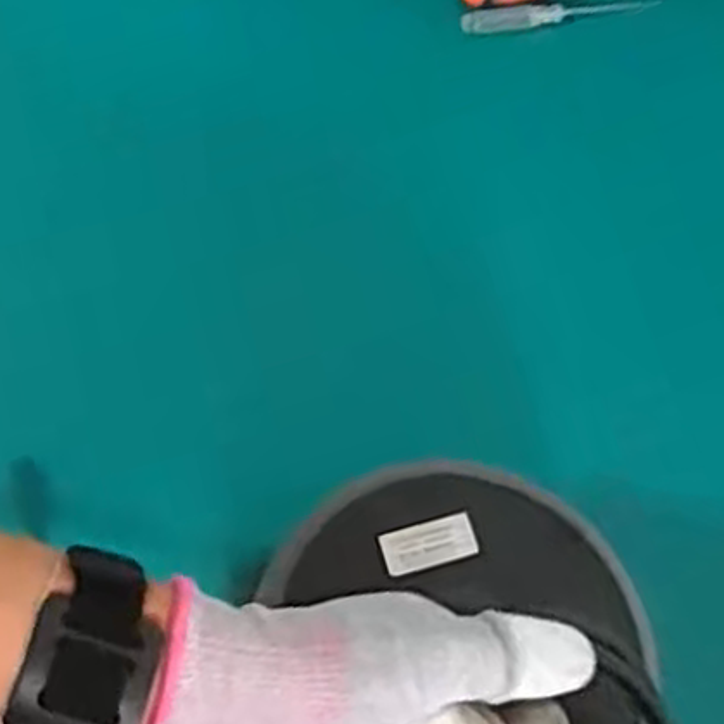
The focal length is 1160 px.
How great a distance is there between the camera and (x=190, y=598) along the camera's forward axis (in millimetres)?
336

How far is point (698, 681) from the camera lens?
0.66 meters

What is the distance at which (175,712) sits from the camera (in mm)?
325

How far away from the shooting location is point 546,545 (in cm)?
46.4

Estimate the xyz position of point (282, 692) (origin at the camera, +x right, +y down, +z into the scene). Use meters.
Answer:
(-0.023, 0.091, 0.334)

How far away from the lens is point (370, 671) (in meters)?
0.34

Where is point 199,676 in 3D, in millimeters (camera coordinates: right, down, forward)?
(-46, 86, 326)

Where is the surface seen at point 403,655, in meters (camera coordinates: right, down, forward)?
(0.010, 0.082, 0.345)

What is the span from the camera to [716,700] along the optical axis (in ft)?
2.15

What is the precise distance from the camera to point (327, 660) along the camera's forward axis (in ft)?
1.12

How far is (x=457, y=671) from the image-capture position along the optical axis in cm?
35.2

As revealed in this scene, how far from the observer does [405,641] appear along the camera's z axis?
1.144 ft
